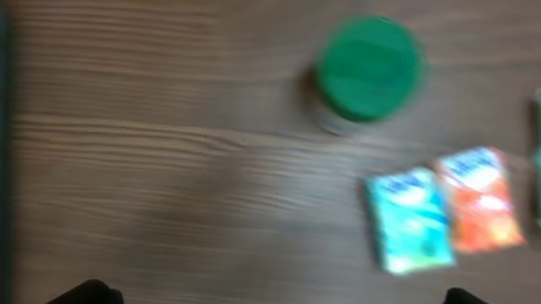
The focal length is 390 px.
What vertical direction in the picture is the teal packet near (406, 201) from the green cap near (371, 65), up or down? down
Is the green cap near (371, 65) less than 3 centimeters wide? (yes/no) No.
Is the 10 centimeters opening of the gripper too small for the teal packet? (yes/no) No.
right or left: to end up in the horizontal centre of the frame, which way does the green cap near (371, 65) move? left
